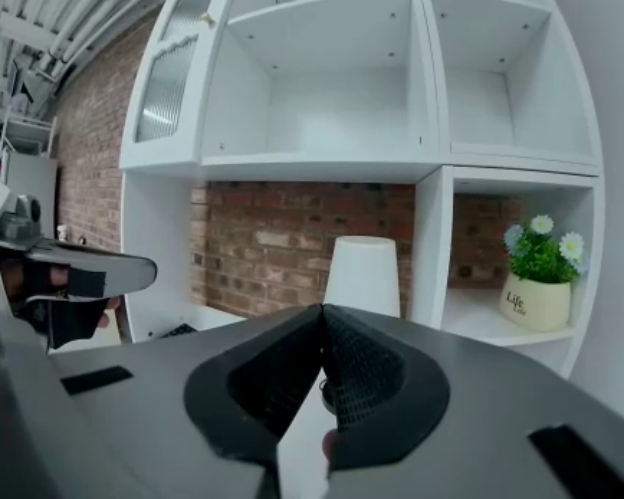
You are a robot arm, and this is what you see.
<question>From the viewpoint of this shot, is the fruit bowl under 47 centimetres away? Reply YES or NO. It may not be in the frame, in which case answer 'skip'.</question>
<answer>skip</answer>
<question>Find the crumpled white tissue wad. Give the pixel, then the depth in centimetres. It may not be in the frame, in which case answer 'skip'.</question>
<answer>skip</answer>
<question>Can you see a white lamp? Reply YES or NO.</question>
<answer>YES</answer>
